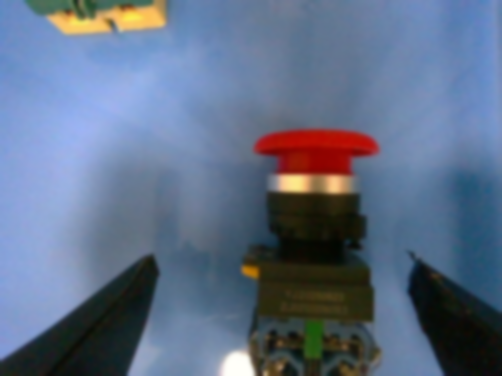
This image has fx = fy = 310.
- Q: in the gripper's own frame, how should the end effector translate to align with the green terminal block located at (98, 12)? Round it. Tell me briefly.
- Roughly 0.07 metres to the left and 0.07 metres up.
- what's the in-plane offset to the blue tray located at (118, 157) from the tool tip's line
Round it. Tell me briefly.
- Roughly 0.06 metres to the left and 0.02 metres up.
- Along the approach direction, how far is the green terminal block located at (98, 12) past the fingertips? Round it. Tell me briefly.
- Roughly 0.06 metres ahead of the tips.
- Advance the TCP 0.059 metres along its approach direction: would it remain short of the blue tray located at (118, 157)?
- No.
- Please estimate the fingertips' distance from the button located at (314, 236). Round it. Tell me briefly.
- That's about 0.02 metres.
